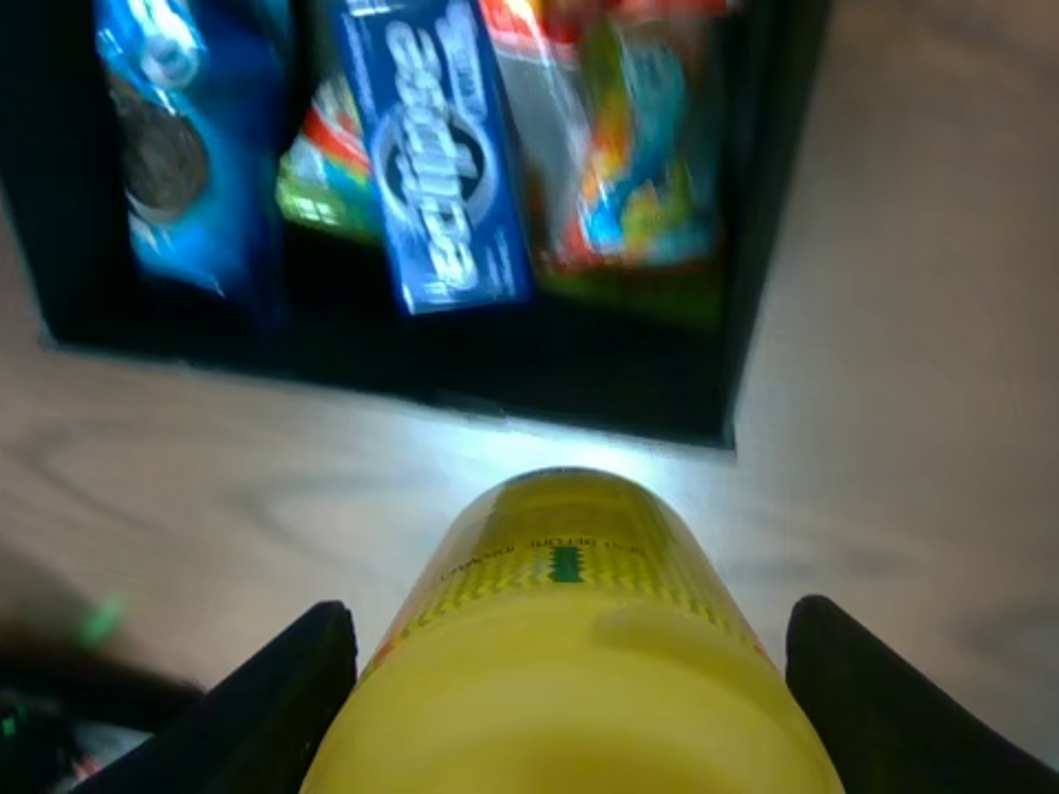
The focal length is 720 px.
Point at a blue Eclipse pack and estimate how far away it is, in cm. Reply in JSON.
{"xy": [418, 54], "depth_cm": 16.6}
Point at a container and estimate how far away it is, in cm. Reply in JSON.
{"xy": [574, 676], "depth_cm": 6.5}
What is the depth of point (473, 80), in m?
0.169
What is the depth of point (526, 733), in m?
0.063
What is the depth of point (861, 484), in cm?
27.5
